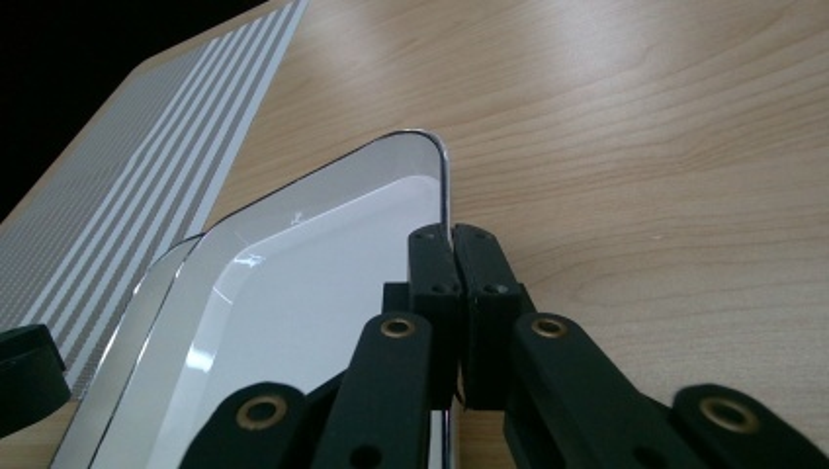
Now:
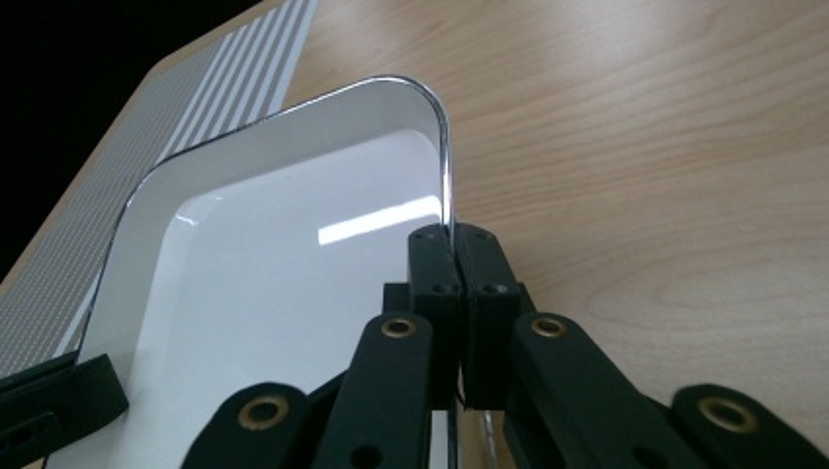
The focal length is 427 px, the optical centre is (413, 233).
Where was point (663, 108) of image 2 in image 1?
[598, 128]
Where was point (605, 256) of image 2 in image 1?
[535, 258]
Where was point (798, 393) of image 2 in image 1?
[680, 379]
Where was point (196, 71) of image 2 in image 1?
[179, 72]
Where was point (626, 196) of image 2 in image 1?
[559, 205]
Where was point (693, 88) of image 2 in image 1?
[624, 112]
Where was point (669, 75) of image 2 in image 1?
[606, 99]
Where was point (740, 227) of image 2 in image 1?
[650, 235]
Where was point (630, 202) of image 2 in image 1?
[561, 210]
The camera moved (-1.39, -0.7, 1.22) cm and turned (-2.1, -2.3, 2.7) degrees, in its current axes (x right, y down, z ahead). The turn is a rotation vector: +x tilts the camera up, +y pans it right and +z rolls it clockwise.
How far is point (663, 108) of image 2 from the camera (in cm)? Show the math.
Match in image 1: (598, 128)
Lens distortion: small
Without the rotation = (598, 128) rotated by (2.1, 2.3, -2.7) degrees = (615, 100)
Disparity in x = 615 − 663 = -48 px
Pixels from centre = 615 − 413 = 202 px
Depth = (focal length × move right − pixels from centre × move ahead) / disparity = (427 × (-1.39) − 202 × 1.22) / (-48) = (-593.53 − 246.44) / (-48) = -839.97 / (-48) = 17.5 cm
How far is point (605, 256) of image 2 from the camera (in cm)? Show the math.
Match in image 1: (535, 258)
Lens distortion: small
Without the rotation = (535, 258) rotated by (2.1, 2.3, -2.7) degrees = (554, 236)
Disparity in x = 554 − 605 = -51 px
Pixels from centre = 554 − 413 = 141 px
Depth = (focal length × move right − pixels from centre × move ahead) / disparity = (427 × (-1.39) − 141 × 1.22) / (-51) = (-593.53 − 172.02) / (-51) = -765.55 / (-51) = 15.0 cm
